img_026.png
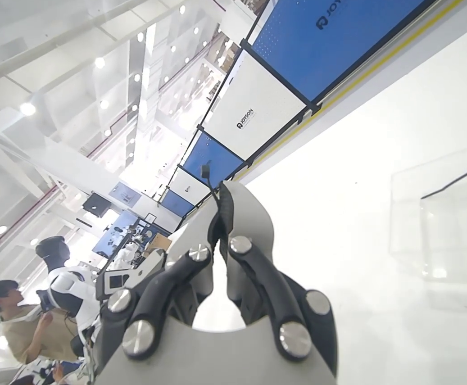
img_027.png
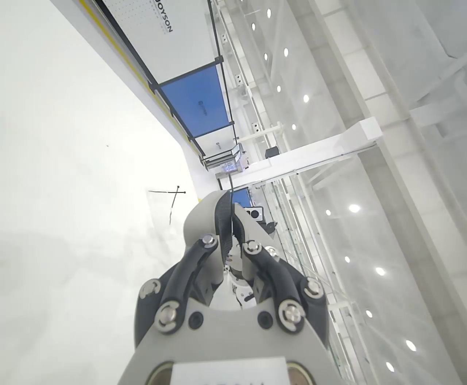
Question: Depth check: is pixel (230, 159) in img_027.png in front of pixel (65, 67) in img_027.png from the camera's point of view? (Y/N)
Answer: N.

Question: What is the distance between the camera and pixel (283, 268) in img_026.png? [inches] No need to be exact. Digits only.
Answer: 13

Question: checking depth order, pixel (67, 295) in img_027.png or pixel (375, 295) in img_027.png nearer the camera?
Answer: pixel (67, 295) in img_027.png

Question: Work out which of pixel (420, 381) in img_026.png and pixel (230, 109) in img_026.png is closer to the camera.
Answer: pixel (420, 381) in img_026.png

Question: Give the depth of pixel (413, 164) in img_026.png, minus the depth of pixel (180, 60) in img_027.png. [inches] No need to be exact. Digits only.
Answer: -64

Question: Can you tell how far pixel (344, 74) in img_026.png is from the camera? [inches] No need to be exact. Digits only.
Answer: 82

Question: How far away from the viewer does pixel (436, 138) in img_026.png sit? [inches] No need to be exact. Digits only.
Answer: 10

